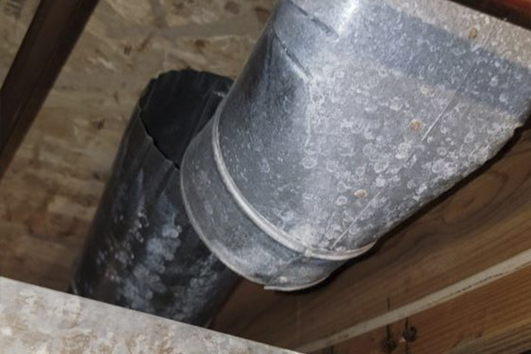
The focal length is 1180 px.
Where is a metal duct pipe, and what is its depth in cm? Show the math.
Position in the image: (155, 212)
Endpoints: (144, 310), (172, 73)
Size in pixels = sqrt((172 - 144)^2 + (310 - 73)^2) = 239 px
True size: about 29.0 cm
Distance = focal length * true size / size in pixels = 1180 * 29.0 / 239 = 143.2 cm
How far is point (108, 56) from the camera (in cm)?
161.1
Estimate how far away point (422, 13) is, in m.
0.99
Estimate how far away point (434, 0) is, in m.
0.99
